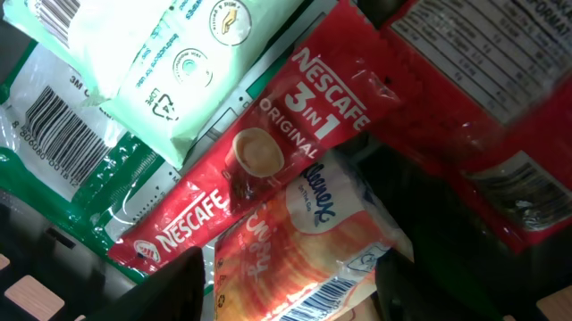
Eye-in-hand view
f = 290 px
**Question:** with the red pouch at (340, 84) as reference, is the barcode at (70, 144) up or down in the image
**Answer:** Down.

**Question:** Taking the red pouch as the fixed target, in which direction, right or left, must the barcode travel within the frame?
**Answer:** Right.

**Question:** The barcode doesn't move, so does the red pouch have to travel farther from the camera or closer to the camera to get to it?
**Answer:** Farther.

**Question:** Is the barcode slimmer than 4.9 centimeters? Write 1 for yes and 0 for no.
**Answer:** 1

